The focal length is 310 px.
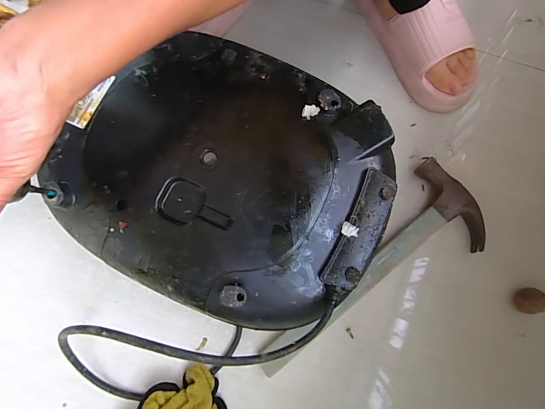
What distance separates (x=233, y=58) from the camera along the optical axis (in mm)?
337

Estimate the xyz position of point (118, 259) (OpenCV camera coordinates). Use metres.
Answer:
(-0.149, 0.052, 0.327)

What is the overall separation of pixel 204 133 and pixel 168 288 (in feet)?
0.513

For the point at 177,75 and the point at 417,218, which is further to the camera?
the point at 417,218

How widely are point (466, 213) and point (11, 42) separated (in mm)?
453

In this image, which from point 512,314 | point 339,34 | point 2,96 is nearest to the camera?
point 2,96

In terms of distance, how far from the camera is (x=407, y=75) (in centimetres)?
42.9

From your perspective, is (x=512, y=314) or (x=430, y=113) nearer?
(x=512, y=314)

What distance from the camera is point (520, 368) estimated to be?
1.073 feet

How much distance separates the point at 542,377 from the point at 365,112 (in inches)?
13.64

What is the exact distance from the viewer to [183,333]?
399 mm

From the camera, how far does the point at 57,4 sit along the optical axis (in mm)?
212

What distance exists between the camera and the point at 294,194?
308mm

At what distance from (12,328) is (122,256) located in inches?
9.12

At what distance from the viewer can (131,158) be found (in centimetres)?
32.7

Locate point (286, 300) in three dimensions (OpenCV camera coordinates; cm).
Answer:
(1.5, 9.2, 30.6)

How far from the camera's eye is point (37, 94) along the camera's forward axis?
0.225 m

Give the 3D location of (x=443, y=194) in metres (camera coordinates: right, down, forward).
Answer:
(0.219, -0.012, 0.373)

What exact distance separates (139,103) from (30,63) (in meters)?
0.116

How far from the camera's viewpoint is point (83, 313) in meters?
0.424

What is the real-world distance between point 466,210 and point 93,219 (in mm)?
417

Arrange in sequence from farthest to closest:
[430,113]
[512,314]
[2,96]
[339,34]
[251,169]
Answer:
[339,34]
[430,113]
[512,314]
[251,169]
[2,96]

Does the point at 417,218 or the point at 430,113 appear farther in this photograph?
the point at 430,113
